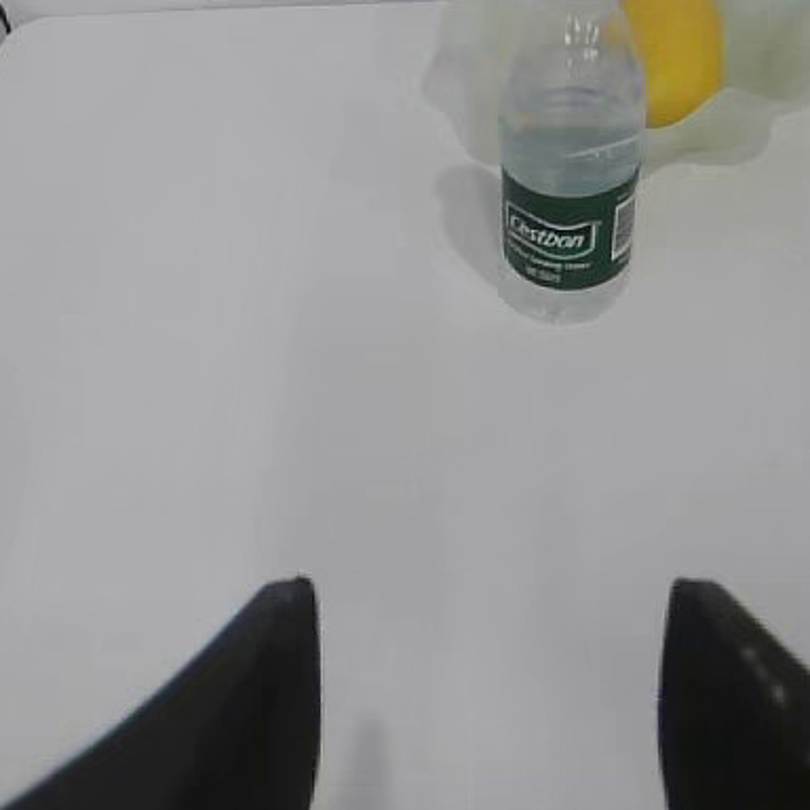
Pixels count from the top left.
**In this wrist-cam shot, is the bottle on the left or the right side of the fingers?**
right

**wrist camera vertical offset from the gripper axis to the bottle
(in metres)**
up: 0.032

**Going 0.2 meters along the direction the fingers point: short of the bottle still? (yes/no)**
yes

